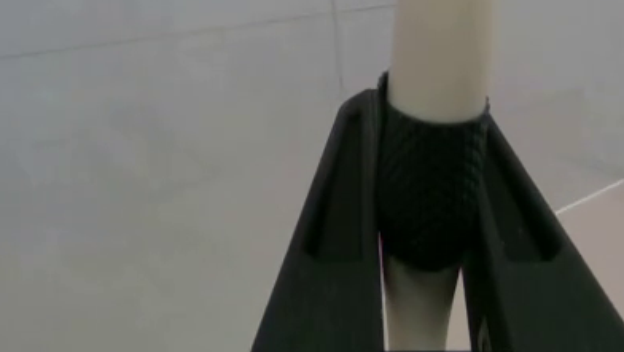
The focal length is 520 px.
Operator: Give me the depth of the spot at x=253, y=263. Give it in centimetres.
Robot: It's roughly 59.8 centimetres from the lens.
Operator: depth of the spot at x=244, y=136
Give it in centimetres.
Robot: I'd say 55.3 centimetres.
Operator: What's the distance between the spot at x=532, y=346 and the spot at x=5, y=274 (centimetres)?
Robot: Approximately 51.8 centimetres.
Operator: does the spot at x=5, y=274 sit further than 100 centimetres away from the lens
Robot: no
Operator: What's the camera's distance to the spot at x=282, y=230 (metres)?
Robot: Its depth is about 0.602 metres.
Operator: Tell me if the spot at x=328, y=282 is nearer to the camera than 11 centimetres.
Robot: yes
